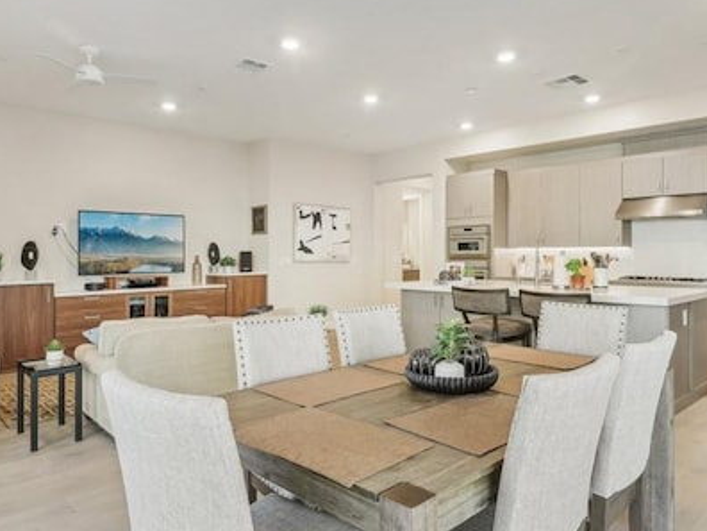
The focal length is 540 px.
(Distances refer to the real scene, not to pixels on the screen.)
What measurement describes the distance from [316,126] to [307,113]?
615 millimetres

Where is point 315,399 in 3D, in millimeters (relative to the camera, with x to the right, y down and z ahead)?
(-137, 467, 1895)

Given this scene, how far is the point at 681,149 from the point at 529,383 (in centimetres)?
594

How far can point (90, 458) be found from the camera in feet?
10.6

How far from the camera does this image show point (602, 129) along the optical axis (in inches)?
248

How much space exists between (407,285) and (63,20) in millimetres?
3827

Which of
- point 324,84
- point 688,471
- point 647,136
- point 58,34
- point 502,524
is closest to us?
point 502,524

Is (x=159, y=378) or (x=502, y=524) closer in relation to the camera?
(x=502, y=524)

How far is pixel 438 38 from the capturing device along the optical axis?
415cm

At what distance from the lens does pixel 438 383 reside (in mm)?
1974

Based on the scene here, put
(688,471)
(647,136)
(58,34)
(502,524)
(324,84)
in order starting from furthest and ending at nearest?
(647,136)
(324,84)
(58,34)
(688,471)
(502,524)

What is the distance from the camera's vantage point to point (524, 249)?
7.54 metres

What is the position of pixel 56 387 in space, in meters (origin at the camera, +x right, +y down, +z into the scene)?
(-2.72, 1.10, 4.85)

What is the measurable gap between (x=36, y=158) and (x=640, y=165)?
695cm

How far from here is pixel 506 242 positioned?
24.7ft

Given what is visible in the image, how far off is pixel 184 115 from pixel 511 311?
439 cm

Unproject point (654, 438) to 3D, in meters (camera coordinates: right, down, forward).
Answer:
(1.27, 0.73, 2.35)

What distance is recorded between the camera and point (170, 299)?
22.0 ft

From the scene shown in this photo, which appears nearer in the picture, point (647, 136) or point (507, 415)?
point (507, 415)

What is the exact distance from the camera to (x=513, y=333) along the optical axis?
4.41 meters

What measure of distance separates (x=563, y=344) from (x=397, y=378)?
116cm

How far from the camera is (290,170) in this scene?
7873 millimetres

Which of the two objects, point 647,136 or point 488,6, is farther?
point 647,136
